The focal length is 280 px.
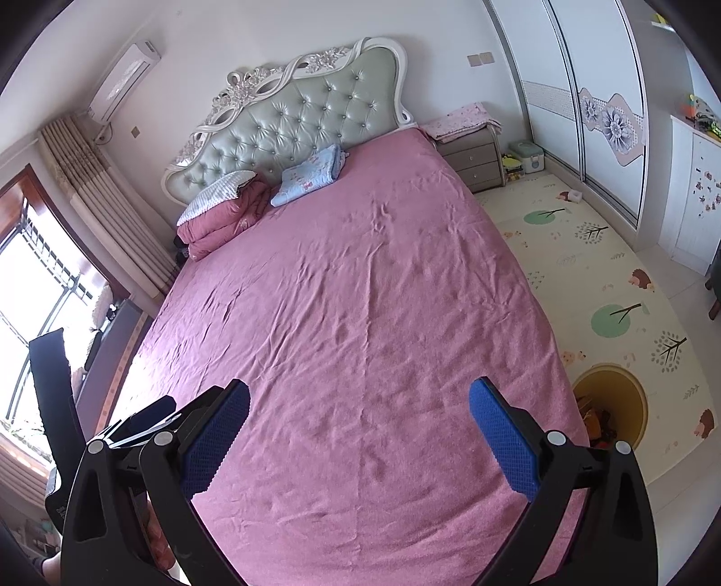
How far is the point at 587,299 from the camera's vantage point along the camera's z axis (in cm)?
88.6

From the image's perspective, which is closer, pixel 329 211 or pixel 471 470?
pixel 471 470

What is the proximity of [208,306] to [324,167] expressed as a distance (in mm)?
1026

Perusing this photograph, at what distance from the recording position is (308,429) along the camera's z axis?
0.529 metres

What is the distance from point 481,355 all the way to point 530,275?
875 millimetres

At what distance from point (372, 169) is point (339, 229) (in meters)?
0.532

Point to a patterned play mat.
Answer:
[609,280]

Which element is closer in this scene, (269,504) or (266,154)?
(269,504)

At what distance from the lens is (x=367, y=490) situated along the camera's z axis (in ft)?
1.299

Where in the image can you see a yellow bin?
(624, 401)

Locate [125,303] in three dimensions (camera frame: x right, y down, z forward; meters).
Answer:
(-1.931, 0.003, 1.694)

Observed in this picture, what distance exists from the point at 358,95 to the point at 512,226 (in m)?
1.255

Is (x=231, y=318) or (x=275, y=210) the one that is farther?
(x=275, y=210)

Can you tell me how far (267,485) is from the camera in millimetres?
474

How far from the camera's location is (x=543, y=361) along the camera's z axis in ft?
1.341

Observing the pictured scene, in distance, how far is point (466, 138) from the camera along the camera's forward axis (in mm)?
1397

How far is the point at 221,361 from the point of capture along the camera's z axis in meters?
0.829

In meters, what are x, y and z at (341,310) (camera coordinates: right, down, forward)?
(-0.046, 0.019, 0.723)

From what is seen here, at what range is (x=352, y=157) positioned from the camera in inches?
62.84
